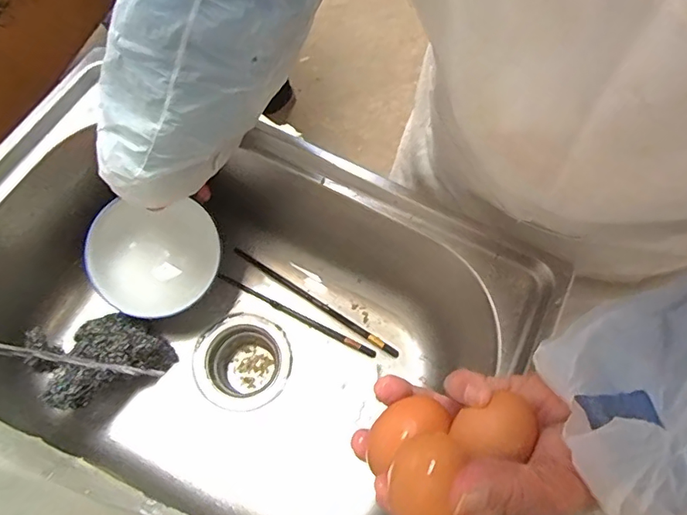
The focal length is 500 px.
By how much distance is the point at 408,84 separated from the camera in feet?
4.797

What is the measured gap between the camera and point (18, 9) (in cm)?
81.0

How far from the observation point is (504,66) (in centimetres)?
21.5

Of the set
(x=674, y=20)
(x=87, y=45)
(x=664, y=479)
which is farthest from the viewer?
(x=87, y=45)

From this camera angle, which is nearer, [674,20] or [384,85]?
[674,20]

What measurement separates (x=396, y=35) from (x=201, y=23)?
4.059ft

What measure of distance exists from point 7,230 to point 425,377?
1.485 ft

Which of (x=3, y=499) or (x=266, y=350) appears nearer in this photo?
(x=3, y=499)

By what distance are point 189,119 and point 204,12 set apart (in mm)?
87

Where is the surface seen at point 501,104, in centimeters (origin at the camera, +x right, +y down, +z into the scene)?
(7.5, -7.3, 23.6)

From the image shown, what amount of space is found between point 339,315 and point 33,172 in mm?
352

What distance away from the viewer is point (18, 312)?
1.670ft

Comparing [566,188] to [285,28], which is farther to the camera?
[285,28]

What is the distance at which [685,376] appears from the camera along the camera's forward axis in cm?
22.6

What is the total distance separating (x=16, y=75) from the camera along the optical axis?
902mm

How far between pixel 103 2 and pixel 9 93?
0.913ft

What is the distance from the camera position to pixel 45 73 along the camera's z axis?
98.2 cm

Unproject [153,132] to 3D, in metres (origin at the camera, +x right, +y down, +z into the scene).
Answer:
(-0.150, -0.098, 0.392)

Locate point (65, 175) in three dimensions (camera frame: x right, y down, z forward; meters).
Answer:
(-0.282, -0.083, 0.505)

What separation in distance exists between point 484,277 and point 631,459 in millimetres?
245

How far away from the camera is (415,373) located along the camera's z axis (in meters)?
0.575

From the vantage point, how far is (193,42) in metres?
0.332

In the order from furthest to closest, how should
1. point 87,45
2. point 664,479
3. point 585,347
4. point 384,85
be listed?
1. point 384,85
2. point 87,45
3. point 585,347
4. point 664,479
